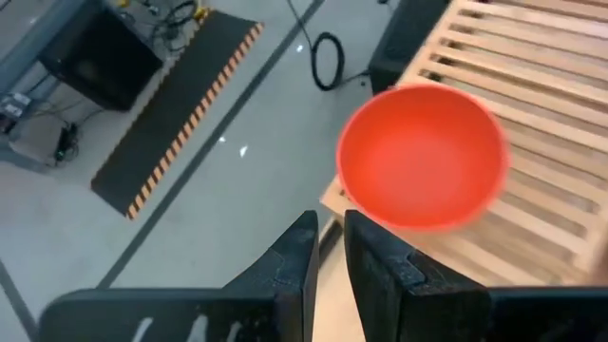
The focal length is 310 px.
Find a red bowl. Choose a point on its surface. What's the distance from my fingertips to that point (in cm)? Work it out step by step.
Where the fingertips would meet: pixel (335, 228), depth ≈ 11.0 cm
Red bowl: pixel (423, 155), depth ≈ 33.2 cm
Ahead = object depth - fingertip depth = 33.2 - 11.0 = 22.2 cm
Right of the fingertips ≈ 11.6 cm
Down from the fingertips ≈ -4.0 cm
Straight-line distance = sqrt(ahead^2 + right^2 + down^2) = sqrt(22.2^2 + 11.6^2 + (-4.0)^2) = 25.4 cm
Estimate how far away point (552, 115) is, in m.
0.332
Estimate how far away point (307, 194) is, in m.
1.471
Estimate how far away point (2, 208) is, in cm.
205.2
